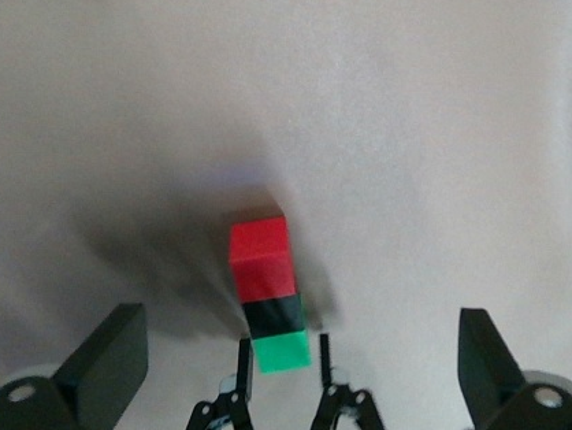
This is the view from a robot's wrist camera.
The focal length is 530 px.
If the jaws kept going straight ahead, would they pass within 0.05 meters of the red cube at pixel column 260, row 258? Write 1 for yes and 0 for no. 1
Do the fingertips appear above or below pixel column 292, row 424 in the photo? above
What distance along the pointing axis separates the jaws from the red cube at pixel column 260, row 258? 0.125 meters
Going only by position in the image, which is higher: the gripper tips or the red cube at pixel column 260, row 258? the red cube at pixel column 260, row 258
